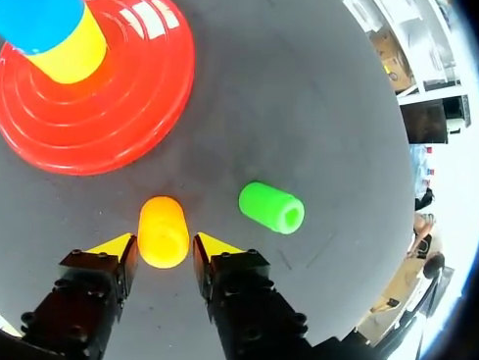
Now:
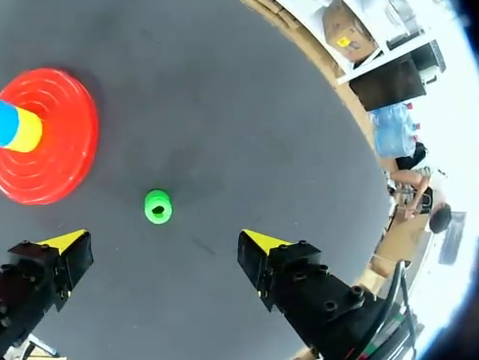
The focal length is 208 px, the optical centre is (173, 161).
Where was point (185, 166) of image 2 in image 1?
[293, 156]
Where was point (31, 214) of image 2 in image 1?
[50, 185]
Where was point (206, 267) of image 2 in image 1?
[278, 283]
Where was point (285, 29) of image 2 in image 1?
hidden
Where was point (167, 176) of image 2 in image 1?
[273, 164]
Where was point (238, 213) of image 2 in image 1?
[325, 223]
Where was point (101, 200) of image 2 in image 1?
[177, 182]
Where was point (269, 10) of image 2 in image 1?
hidden
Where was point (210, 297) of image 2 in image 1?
hidden
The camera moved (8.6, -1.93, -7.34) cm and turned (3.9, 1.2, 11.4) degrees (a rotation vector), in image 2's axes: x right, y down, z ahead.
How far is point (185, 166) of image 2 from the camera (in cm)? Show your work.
In image 1: (293, 156)
Lens distortion: too large to triangulate
Estimated depth: about 23.6 cm
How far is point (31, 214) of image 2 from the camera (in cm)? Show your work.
In image 1: (50, 185)
Lens distortion: too large to triangulate
Estimated depth: about 21.4 cm
